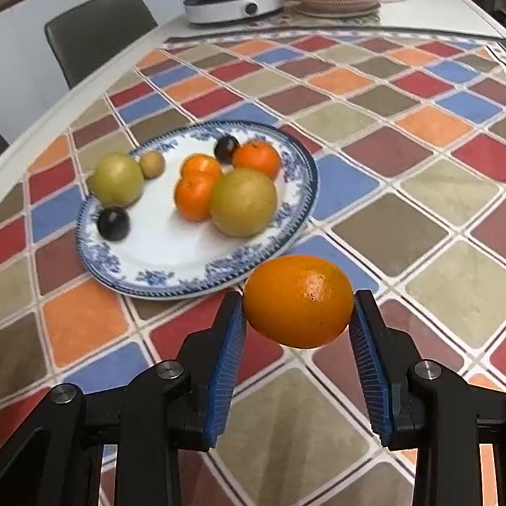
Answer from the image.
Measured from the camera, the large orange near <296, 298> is 0.11 meters away.
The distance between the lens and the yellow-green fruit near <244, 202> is 0.25 meters.
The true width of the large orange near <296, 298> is 0.04 meters.
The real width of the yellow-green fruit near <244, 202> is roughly 0.05 meters.
